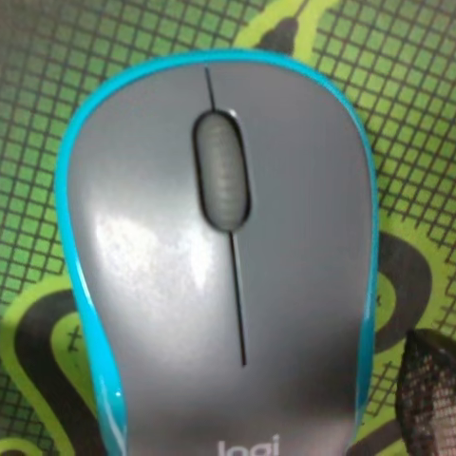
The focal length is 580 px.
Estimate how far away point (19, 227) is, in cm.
12.4
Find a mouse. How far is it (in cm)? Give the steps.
Location: (220, 275)
Edges: (64, 252), (377, 252)
Size in pixels = 377 - 64 = 313 px
Real size ≈ 5.5 cm
Distance = focal length * real size / size in pixels = 580 * 5.5 / 313 = 10.2 cm
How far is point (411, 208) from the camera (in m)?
0.13
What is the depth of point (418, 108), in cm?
12.0
